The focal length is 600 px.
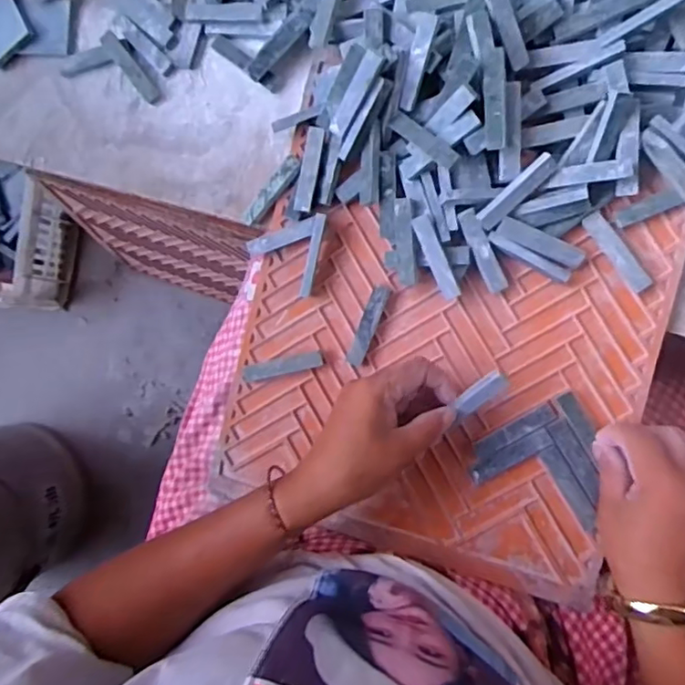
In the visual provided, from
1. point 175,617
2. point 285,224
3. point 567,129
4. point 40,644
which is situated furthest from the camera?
point 285,224

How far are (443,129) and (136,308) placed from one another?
0.63m

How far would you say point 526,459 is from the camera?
0.43 m

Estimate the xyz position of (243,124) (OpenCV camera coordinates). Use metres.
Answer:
(-0.078, -0.173, 0.472)

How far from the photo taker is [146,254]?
31.75 inches

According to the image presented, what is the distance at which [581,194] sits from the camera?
1.335 feet

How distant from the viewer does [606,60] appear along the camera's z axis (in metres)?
0.40

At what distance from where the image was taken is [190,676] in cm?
28.0

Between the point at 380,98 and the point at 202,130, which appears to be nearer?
the point at 380,98

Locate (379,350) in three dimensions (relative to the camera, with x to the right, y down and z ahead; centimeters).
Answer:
(2.9, 0.6, 45.8)

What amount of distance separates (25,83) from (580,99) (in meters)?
0.42

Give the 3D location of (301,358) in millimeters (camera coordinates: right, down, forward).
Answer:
(-32, 12, 464)

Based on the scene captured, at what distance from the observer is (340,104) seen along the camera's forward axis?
430mm

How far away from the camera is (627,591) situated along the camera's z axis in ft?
1.18

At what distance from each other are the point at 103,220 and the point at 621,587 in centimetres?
65.6

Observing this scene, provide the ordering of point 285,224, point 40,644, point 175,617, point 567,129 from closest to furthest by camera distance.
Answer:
point 40,644
point 175,617
point 567,129
point 285,224

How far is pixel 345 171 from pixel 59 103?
0.775ft

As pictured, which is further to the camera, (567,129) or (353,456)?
(567,129)

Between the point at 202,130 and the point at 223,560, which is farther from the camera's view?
the point at 202,130

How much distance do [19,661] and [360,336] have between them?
0.29 meters

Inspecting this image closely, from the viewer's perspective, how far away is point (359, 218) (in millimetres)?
459

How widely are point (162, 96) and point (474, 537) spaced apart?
1.369 ft

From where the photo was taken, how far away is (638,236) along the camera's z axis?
0.42 meters
